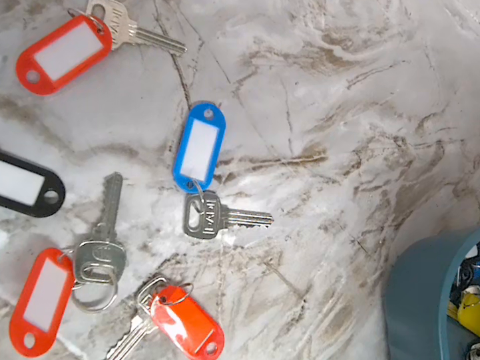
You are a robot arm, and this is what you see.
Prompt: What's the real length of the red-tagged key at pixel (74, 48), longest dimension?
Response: ~4.8cm

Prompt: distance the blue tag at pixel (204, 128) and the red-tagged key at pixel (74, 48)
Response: ~7.3cm

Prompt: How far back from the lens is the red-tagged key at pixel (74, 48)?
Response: ~22.2cm

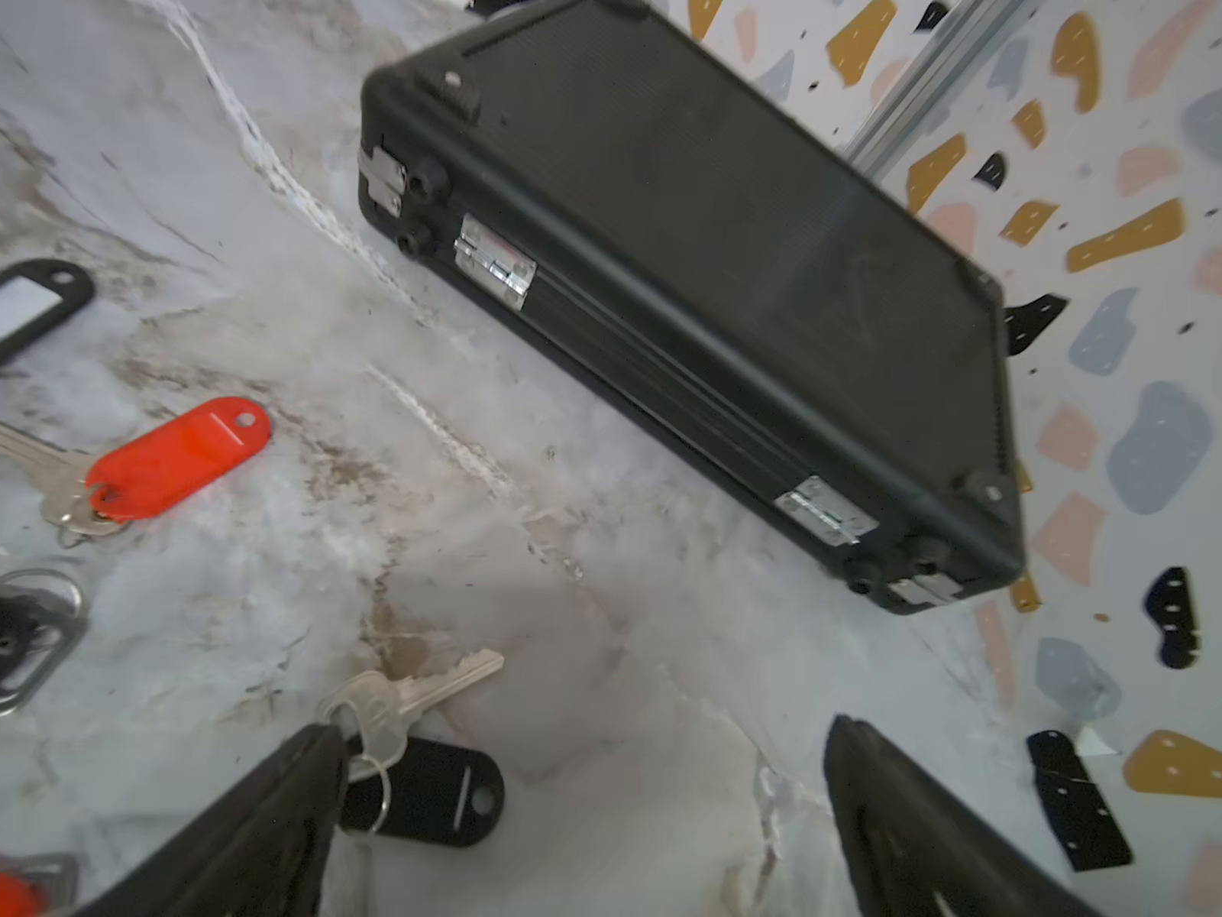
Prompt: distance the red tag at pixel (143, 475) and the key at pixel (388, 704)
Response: ~9.4cm

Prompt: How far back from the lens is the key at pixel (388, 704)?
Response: ~14.7cm

